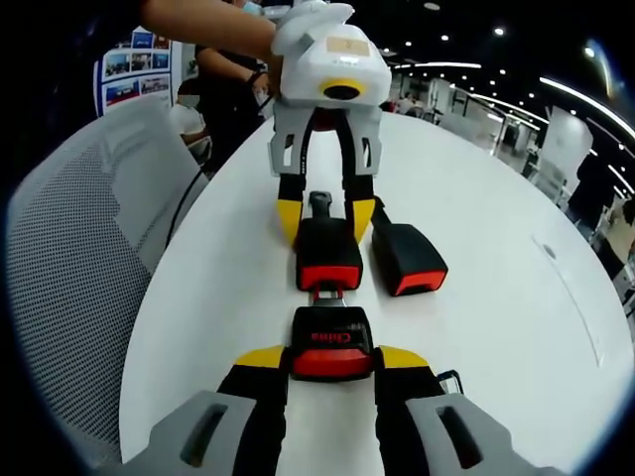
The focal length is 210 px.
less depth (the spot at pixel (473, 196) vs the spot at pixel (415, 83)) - the spot at pixel (473, 196)
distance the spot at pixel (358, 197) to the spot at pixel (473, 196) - 0.310 metres
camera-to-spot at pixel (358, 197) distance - 0.183 metres
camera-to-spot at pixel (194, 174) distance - 0.292 metres
